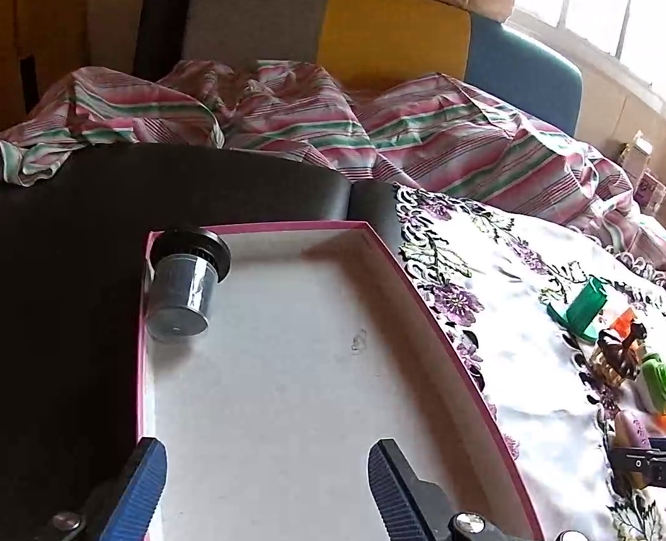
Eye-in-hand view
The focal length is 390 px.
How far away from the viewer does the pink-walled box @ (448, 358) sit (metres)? 0.244 m.
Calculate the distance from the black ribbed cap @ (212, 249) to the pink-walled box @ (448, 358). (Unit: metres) 0.175 m.
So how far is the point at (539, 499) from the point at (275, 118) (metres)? 0.690 m.
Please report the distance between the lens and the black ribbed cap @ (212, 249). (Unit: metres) 0.258 m.
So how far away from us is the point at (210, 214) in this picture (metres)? 0.391 m.
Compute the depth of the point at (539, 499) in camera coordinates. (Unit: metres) 0.198 m.
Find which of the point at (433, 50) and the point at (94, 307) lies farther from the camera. The point at (433, 50).
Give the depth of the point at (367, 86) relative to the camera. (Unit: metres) 0.931 m.
